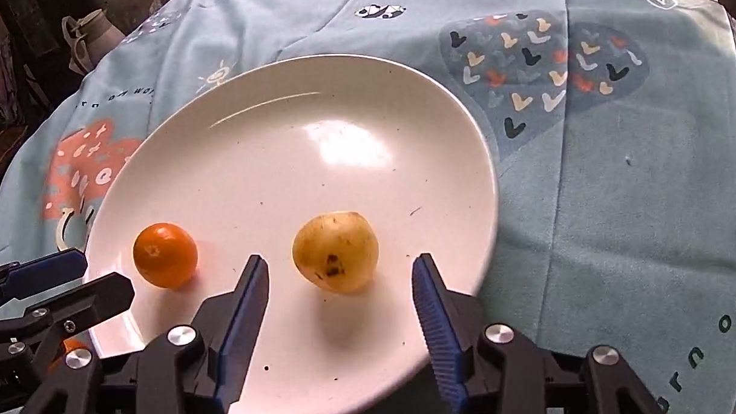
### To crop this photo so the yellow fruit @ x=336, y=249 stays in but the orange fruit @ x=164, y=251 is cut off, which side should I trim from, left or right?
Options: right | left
left

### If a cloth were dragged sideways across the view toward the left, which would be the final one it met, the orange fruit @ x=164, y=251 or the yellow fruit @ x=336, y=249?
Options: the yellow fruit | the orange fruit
the orange fruit

